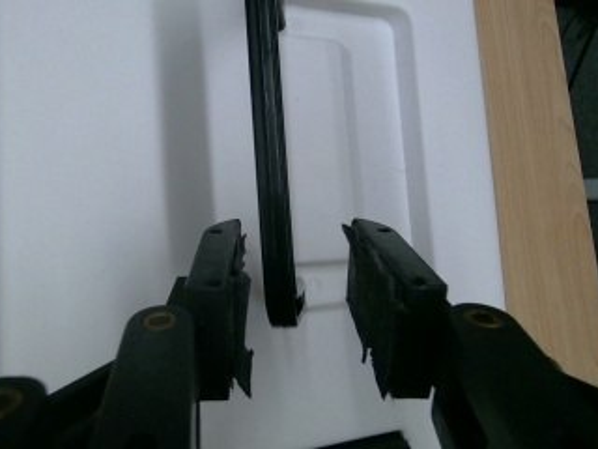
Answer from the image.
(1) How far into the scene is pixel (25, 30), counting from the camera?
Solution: Roughly 22.3 centimetres
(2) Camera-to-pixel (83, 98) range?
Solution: Roughly 22.8 centimetres
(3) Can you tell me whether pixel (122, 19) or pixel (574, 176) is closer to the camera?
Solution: Pixel (122, 19)
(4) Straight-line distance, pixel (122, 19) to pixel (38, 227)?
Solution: Roughly 13.5 centimetres
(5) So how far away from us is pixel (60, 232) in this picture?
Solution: Roughly 22.0 centimetres
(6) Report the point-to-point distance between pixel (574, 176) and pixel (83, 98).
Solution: Roughly 41.7 centimetres
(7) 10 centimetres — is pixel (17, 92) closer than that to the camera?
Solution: No
